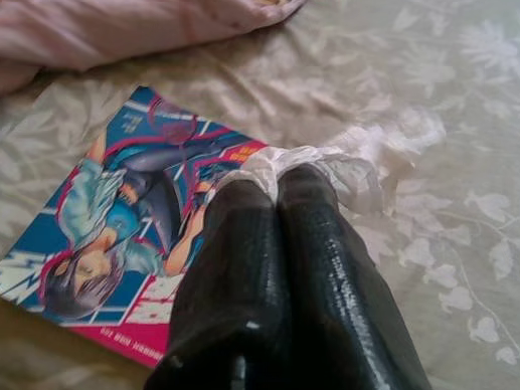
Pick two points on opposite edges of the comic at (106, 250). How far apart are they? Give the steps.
Actual span ~ 21.4 cm
Edges: (69, 328), (176, 108)
Apparent span = sqrt((176 - 69)**2 + (328 - 108)**2) = 245 px
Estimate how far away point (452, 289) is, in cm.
34.6
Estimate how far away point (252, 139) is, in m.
0.40
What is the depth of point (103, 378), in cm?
28.5
